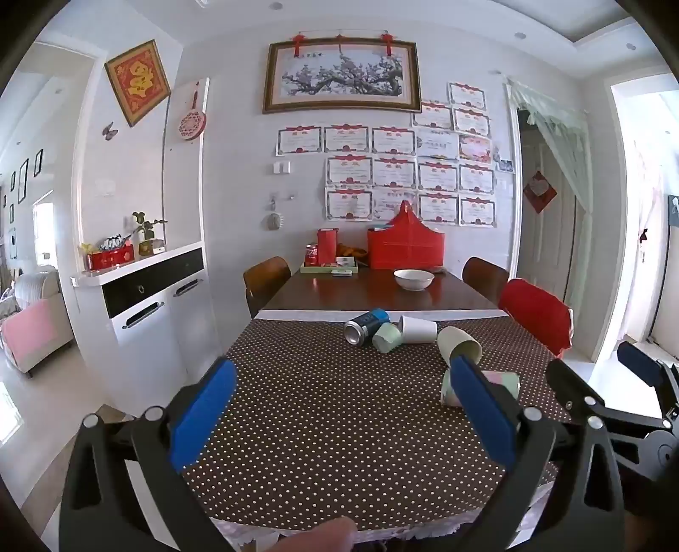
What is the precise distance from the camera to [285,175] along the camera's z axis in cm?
149.1

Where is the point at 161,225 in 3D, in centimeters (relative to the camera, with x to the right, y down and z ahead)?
(-130.2, -42.6, 152.8)

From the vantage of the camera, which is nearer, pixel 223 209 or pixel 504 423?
pixel 504 423

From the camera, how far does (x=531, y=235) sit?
2128mm

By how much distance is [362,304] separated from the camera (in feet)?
2.987

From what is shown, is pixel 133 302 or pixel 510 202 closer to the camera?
pixel 133 302

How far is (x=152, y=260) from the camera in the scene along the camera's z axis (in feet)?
3.547

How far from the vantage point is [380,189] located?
1.500 metres

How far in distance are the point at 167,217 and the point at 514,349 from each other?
6.806 feet

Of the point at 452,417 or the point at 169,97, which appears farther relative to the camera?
the point at 169,97

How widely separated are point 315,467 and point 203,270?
5.376 ft

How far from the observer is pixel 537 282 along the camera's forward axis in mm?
2124

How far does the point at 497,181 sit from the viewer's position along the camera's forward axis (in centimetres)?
143.8

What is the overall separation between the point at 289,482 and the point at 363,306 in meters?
0.675

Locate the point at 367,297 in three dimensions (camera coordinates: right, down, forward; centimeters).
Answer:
(10.1, 4.9, 98.9)

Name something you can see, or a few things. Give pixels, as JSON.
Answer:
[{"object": "pink-and-green cup", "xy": [507, 382]}]

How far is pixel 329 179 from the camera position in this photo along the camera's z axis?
149.4 cm

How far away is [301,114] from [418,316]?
4.550 ft
